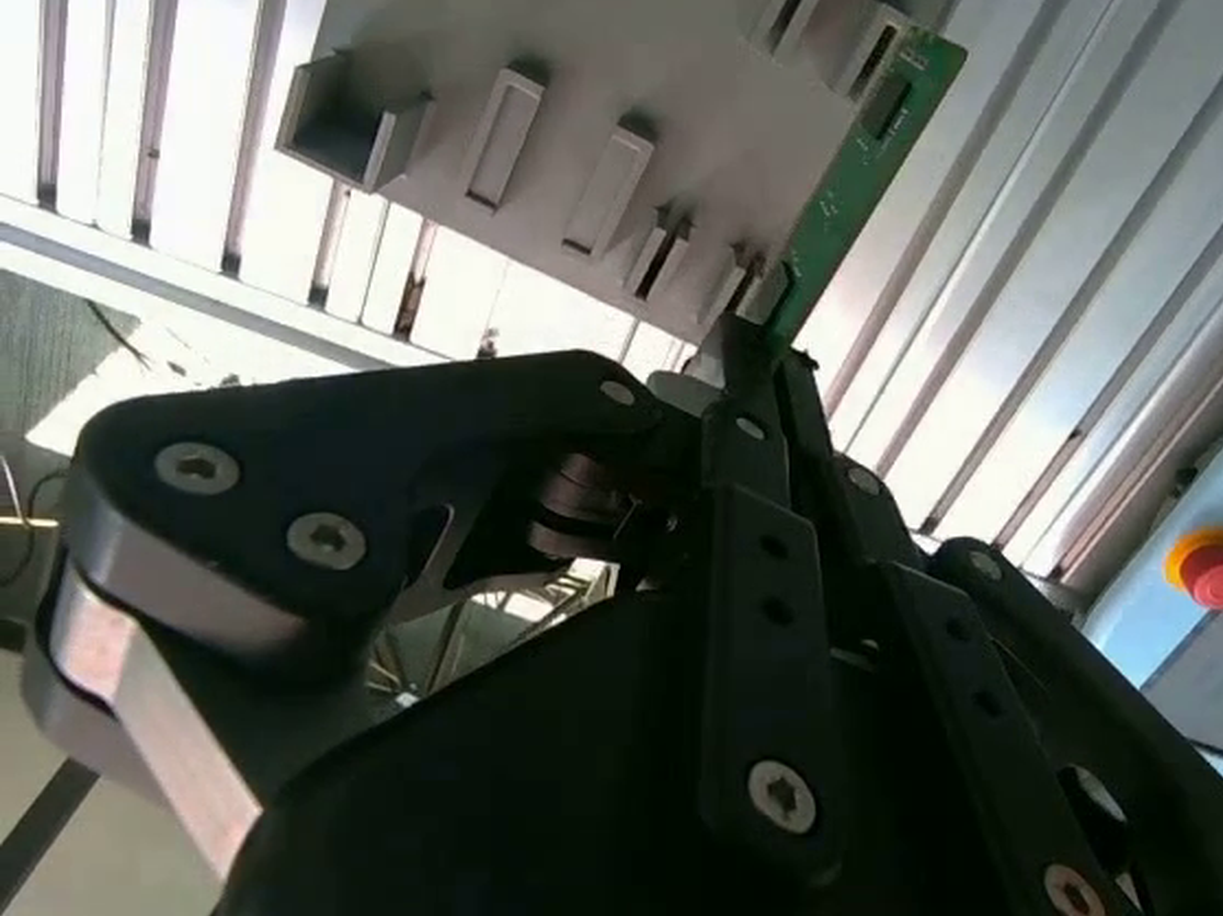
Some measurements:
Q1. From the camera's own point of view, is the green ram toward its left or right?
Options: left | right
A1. right

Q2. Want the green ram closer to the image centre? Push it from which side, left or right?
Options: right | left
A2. right

